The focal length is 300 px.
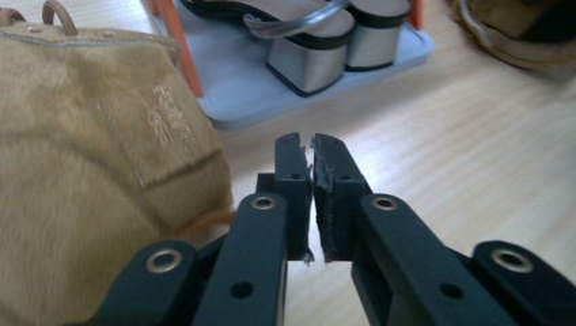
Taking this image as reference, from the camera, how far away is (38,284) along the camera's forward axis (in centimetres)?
9.9

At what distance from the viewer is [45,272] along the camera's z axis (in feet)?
0.330

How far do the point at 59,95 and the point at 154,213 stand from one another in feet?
0.191

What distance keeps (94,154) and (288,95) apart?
0.509 feet

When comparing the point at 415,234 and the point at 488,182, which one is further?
the point at 488,182

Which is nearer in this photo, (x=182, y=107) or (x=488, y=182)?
(x=182, y=107)

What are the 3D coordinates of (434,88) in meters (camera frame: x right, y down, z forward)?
(0.138, -0.070, 0.277)

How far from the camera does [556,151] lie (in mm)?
255

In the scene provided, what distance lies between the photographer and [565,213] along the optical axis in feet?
0.734

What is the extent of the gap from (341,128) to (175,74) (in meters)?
0.146

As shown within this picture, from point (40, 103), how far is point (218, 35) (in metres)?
0.184

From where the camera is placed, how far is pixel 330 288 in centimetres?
17.6

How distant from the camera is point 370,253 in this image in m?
0.074

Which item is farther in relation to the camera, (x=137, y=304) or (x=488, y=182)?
(x=488, y=182)

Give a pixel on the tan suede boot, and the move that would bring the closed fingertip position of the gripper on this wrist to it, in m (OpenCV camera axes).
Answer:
[88,170], offset (-0.079, 0.007, 0.001)

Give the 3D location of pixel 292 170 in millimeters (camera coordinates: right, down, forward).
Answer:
(1, 2, 88)

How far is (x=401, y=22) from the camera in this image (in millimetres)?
224

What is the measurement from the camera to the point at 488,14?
321mm
